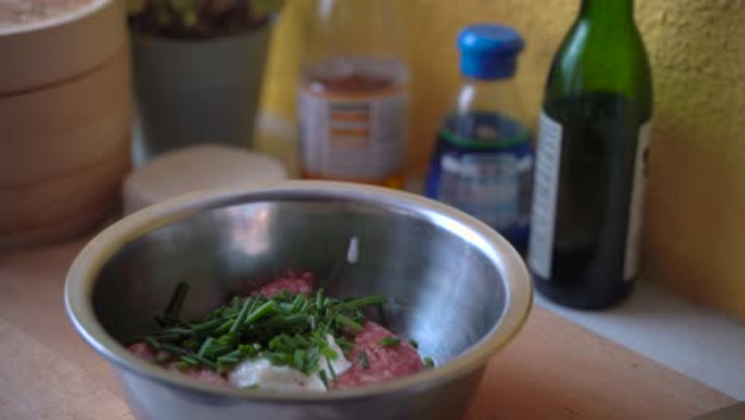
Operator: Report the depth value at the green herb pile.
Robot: The depth is 0.842 m.
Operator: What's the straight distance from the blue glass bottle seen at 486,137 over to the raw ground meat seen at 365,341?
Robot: Best guess: 0.223 m.
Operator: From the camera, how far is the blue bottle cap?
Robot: That's 0.985 m.
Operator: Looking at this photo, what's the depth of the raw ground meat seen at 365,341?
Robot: The camera is 0.858 m from the raw ground meat seen at 365,341.
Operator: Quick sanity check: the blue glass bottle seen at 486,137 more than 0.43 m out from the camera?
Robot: yep
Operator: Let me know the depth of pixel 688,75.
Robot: Roughly 0.968 m from the viewpoint.
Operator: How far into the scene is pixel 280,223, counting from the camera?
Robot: About 0.921 m from the camera.
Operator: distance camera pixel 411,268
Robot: It's 0.917 m away.
